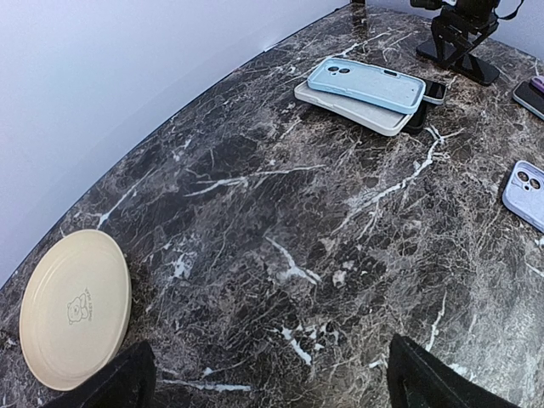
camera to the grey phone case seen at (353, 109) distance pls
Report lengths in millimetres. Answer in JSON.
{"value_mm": 327}
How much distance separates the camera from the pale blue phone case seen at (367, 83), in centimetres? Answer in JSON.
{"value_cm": 34.2}
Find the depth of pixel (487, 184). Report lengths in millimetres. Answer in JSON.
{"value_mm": 255}
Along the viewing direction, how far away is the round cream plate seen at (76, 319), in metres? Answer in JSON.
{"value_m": 0.278}
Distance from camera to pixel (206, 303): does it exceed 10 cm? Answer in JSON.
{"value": true}
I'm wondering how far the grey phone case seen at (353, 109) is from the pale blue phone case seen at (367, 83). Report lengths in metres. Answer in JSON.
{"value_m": 0.053}
